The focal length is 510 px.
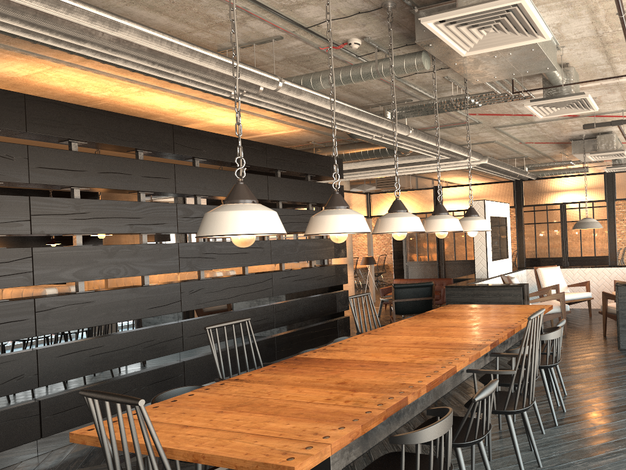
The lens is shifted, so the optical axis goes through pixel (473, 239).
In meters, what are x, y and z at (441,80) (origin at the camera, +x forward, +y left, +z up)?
(5.13, 0.33, 1.61)

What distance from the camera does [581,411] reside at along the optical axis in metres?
4.27

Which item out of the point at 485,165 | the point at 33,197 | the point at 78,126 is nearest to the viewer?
the point at 33,197

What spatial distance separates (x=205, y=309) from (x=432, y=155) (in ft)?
11.9

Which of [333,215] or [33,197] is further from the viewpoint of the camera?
[33,197]

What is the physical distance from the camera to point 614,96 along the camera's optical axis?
6.05 m

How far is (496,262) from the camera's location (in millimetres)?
8749

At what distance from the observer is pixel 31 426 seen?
3.79 metres

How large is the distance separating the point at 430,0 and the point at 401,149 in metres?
3.71

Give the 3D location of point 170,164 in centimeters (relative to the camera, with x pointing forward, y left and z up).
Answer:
(493, 294, 73)

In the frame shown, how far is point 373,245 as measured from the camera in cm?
1823

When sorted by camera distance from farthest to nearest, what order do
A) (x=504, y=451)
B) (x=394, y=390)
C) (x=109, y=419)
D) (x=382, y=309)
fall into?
1. (x=382, y=309)
2. (x=504, y=451)
3. (x=394, y=390)
4. (x=109, y=419)

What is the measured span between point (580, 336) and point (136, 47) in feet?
20.2

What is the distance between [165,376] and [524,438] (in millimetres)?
3445

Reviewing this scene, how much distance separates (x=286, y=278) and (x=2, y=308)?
286 centimetres

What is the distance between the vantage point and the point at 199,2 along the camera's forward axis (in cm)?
328

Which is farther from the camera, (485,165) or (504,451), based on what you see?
(485,165)

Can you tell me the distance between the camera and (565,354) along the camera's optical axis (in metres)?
6.30

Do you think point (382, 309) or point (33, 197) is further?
point (382, 309)

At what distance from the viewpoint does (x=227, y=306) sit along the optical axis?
5.55 metres

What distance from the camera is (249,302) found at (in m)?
5.83

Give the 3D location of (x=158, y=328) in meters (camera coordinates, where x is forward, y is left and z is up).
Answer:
(4.75, 2.94, -0.82)

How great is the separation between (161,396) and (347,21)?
2703 millimetres
